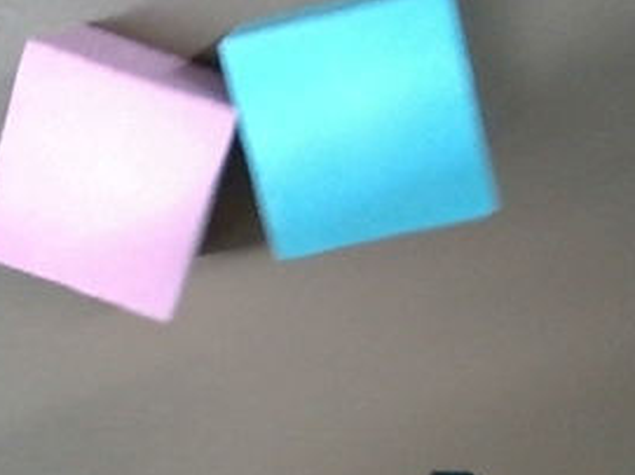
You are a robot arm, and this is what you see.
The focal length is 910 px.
Q1. What's the camera depth reading for the spot at (301, 101)? [inches] Reply in plain English.
A1. I'd estimate 9.2 in.

Q2. The spot at (298, 197) — depth? [inches] Reply in plain English.
A2. Maybe 9.5 in.

Q3. What's the 3D distance the spot at (301, 101) to the spot at (629, 338)? [inches] Reply in plain English.
A3. Close to 6.0 in.

Q4. How far is it from the spot at (340, 50) over to the spot at (554, 57)? [inches] Reply in plain English.
A4. Looks like 3.5 in.

Q5. Is the spot at (340, 50) or the spot at (554, 57) the nearer one? Reply in plain English.
A5. The nearer one is the spot at (340, 50).

Q6. Which is closest to the camera between the spot at (282, 340) and the spot at (155, 223)? Reply in plain English.
A6. The nearer one is the spot at (155, 223).

